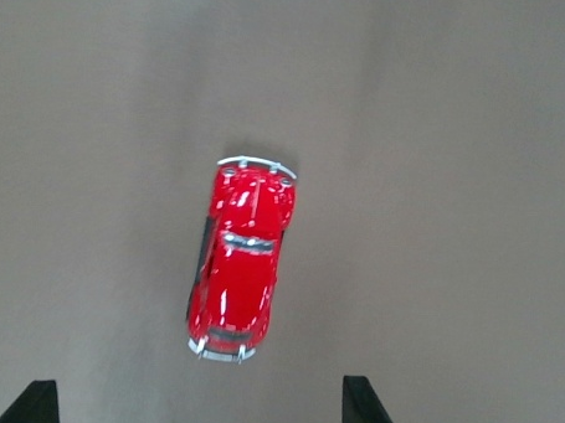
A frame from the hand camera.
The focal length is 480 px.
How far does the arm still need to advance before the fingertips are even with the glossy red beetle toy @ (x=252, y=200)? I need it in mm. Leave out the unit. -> 88
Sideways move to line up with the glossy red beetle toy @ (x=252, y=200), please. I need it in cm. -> right: 2.0
